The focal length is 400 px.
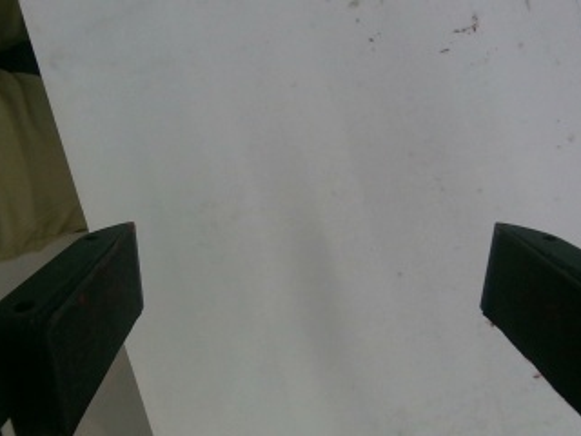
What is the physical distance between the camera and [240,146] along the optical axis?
8.86 inches

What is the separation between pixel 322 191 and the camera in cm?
22.6

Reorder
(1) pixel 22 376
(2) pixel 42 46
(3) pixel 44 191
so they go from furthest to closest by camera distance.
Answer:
(3) pixel 44 191
(2) pixel 42 46
(1) pixel 22 376

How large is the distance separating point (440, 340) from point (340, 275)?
68 millimetres

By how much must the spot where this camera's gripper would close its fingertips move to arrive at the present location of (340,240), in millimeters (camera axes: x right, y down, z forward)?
(24, 7, 114)

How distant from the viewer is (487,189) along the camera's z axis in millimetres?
227

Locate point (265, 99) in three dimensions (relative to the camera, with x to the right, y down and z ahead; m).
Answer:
(-0.014, -0.068, 0.225)

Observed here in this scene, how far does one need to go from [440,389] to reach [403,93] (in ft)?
0.559

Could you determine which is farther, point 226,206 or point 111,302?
point 226,206

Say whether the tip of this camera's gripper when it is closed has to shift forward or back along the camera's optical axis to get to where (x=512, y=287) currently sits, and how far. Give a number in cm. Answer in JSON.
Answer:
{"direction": "back", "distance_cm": 2.4}

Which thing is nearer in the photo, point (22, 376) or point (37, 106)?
point (22, 376)

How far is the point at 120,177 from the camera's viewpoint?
0.225 m

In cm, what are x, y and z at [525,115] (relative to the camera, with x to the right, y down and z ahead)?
(13.2, -5.8, 22.6)

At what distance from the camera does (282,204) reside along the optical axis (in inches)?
8.91

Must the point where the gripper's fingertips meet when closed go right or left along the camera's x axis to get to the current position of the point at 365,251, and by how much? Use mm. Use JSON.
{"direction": "right", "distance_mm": 39}

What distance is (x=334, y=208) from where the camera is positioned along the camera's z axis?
0.227m

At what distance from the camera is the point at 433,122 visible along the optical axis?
0.226 meters

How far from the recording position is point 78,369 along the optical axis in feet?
0.216

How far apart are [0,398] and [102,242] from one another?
0.032m

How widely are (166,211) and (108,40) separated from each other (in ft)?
0.343

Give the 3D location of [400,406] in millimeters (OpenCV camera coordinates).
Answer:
(63, 109, 230)

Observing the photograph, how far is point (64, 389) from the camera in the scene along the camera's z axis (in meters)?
0.061

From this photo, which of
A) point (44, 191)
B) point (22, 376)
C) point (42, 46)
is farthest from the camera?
point (44, 191)

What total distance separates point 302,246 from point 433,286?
7.8 centimetres

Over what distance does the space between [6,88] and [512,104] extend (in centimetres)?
41.0

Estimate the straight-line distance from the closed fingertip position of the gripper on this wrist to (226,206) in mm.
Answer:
121
